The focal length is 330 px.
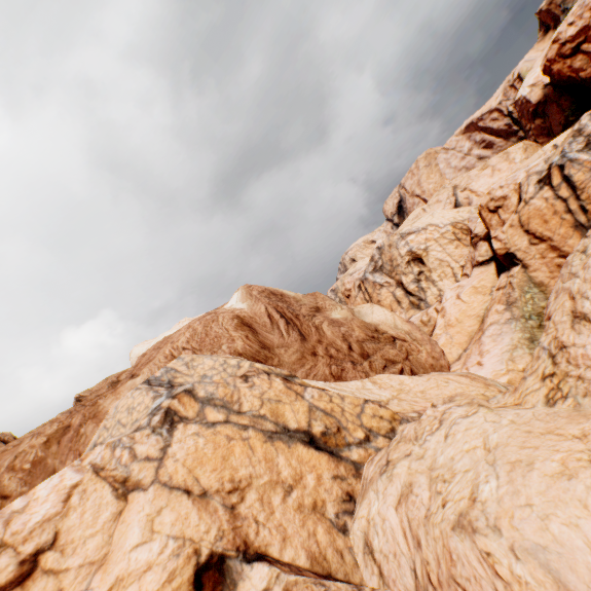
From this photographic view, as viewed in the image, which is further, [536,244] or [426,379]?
[536,244]

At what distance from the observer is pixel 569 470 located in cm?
387

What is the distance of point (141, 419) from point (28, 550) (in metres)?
3.00

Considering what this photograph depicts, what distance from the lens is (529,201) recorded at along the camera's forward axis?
66.7ft

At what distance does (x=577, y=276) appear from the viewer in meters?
6.06

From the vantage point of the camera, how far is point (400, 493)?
19.8ft

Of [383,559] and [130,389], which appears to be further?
[130,389]

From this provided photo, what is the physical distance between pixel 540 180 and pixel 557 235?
12.1 feet

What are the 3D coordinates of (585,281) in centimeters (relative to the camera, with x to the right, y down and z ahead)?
(518, -25, 577)

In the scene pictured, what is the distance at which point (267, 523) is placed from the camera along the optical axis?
21.1 ft

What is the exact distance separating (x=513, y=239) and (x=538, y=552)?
73.5 feet

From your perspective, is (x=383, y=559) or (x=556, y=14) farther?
(x=556, y=14)

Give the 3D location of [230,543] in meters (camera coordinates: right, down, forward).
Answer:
(-1.14, 4.39, 5.87)

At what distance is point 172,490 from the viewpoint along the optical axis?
6.45 meters

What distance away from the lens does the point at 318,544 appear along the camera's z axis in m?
6.42

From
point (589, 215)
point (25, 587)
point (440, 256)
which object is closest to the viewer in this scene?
point (25, 587)

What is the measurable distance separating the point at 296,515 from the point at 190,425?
3.15 metres

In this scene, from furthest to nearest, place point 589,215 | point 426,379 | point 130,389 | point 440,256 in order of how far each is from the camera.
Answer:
1. point 440,256
2. point 589,215
3. point 426,379
4. point 130,389

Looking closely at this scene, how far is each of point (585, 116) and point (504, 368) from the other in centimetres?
1516

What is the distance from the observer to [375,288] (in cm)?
4310

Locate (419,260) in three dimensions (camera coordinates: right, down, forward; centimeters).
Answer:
(1482, -413, 3881)

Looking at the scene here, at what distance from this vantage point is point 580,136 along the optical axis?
18360 millimetres

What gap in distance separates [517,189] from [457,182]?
36100 mm
